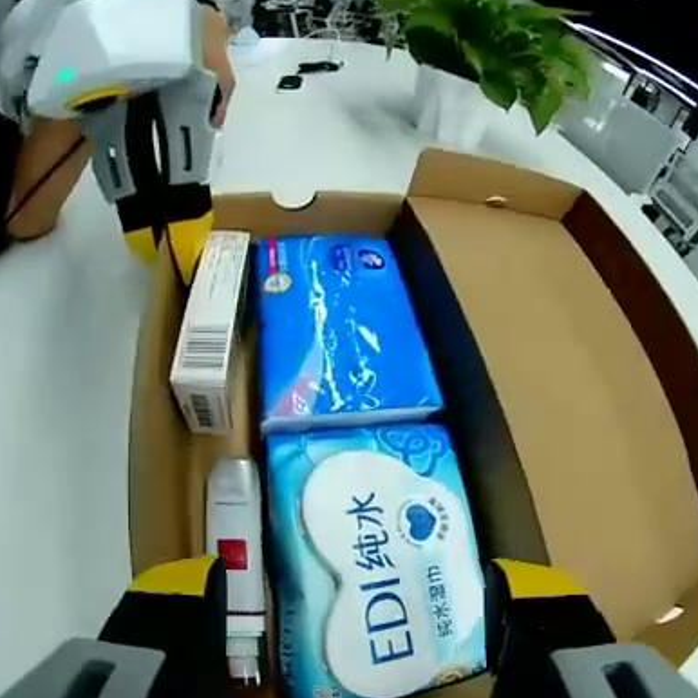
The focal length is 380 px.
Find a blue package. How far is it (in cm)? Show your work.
Location: (342, 348)
Edge pixels: (260, 336), (415, 323)
Size in pixels = √((415 − 260)² + (336 − 323)²) = 156 px
True size ≈ 9.0 cm
Depth = focal length × true size / size in pixels = 380 × 9.0 / 156 = 21.9 cm
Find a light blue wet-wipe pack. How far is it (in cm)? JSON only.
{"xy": [375, 547], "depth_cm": 15.6}
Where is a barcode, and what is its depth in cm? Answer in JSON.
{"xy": [207, 340], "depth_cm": 18.8}
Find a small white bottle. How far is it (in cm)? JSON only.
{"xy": [234, 483], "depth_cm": 19.0}
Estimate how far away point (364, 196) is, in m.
0.23
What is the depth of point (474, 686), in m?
0.12
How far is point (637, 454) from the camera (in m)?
0.16
